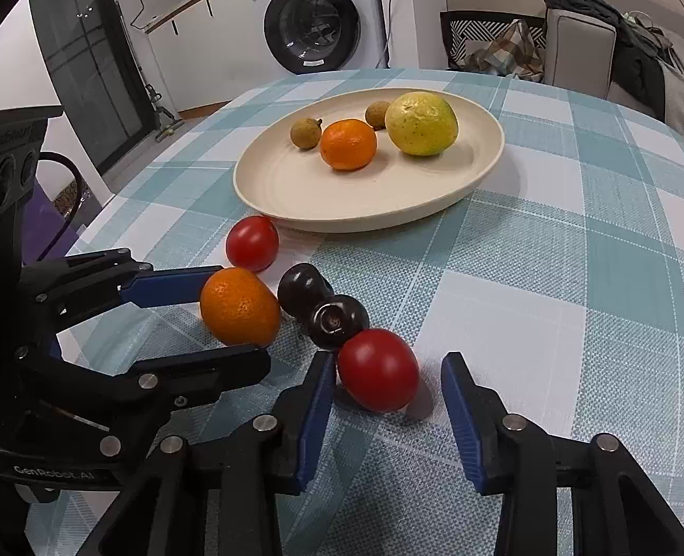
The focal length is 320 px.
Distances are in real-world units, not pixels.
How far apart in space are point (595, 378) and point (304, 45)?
1.724 m

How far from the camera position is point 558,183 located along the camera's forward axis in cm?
18.3

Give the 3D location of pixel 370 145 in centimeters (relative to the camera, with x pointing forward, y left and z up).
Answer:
(21.9, -1.9, 9.7)

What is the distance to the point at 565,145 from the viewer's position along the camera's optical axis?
0.696 ft

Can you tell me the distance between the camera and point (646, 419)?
0.081 m

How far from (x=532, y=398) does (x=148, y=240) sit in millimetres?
298

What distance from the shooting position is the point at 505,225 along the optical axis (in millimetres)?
169

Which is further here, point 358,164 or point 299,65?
point 299,65

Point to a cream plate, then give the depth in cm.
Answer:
(278, 189), 23.2 cm

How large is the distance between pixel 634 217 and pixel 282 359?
24.1cm

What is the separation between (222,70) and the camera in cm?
169.3

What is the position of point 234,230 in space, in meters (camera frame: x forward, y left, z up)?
(0.175, 0.062, 0.027)

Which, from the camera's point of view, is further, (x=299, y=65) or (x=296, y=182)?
(x=299, y=65)

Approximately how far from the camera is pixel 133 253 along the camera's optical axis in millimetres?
240

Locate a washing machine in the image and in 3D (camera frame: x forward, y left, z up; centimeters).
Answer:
(317,26), at (121.6, 17.1, 122.5)

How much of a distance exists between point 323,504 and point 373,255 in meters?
0.127

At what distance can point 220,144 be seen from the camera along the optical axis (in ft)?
1.109

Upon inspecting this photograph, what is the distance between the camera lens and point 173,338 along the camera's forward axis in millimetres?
172

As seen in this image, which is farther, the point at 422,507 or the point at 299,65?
the point at 299,65
